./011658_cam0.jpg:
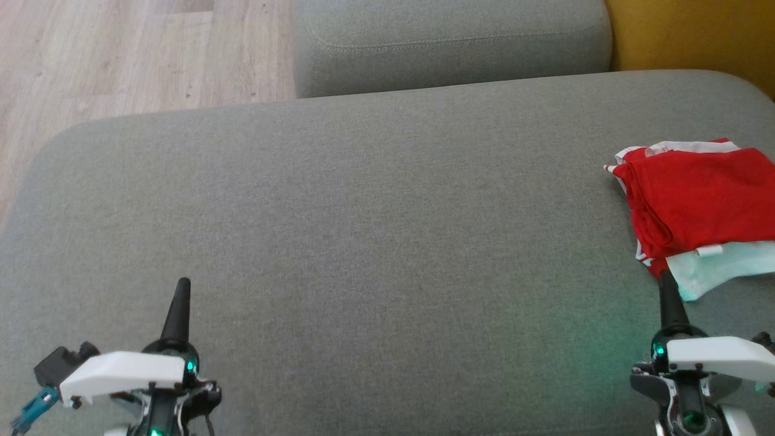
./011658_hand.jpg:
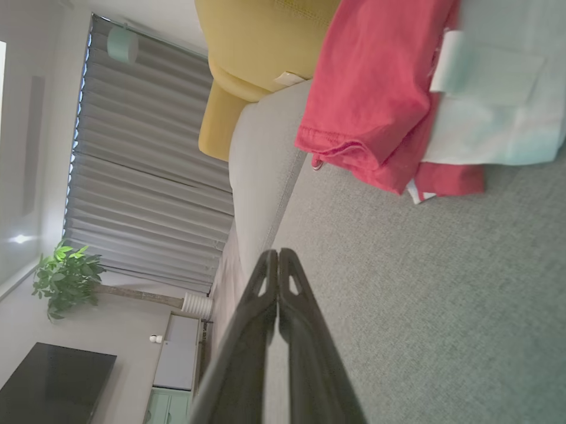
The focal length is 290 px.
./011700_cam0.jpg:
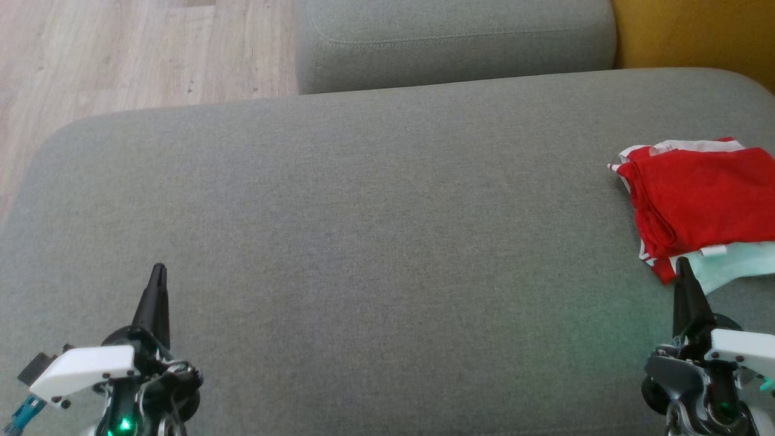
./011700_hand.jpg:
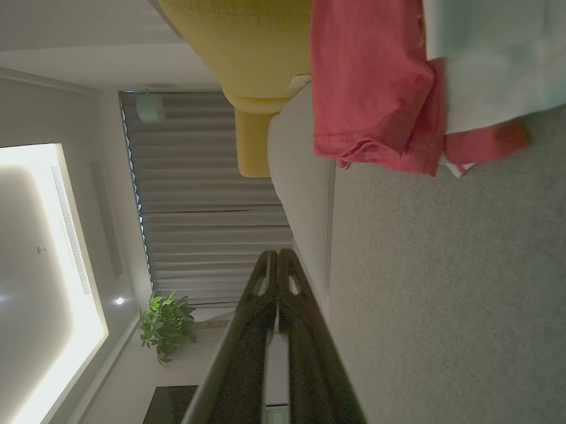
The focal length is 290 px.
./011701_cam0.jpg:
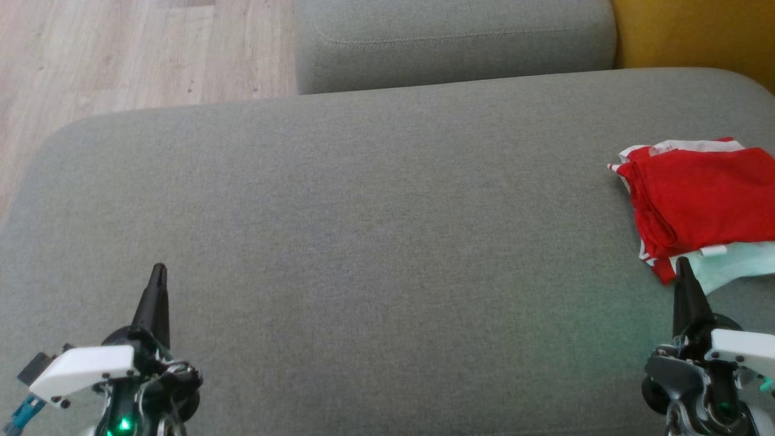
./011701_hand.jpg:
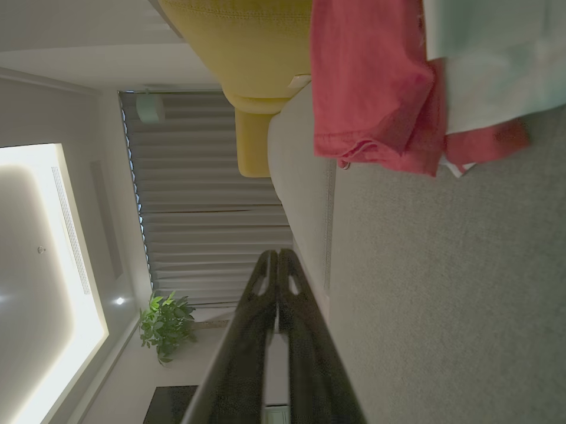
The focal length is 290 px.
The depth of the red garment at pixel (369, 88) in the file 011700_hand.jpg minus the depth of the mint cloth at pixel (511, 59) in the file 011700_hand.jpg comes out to 0.05 metres.
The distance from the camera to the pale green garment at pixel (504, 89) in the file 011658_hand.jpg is 0.13 metres.
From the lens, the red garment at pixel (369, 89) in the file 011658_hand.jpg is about 0.18 metres away.
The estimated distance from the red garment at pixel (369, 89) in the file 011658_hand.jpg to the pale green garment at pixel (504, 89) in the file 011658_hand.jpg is 0.07 metres.
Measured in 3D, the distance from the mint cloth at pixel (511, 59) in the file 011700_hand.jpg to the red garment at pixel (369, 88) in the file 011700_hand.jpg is 0.07 metres.
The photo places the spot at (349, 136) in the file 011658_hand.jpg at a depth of 0.19 metres.
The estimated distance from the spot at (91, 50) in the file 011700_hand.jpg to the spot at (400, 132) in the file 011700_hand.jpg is 2.18 metres.
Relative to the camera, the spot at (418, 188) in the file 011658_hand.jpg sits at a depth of 0.16 metres.
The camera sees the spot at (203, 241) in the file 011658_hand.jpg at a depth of 4.09 metres.
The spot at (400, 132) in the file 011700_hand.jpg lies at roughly 0.14 metres from the camera.
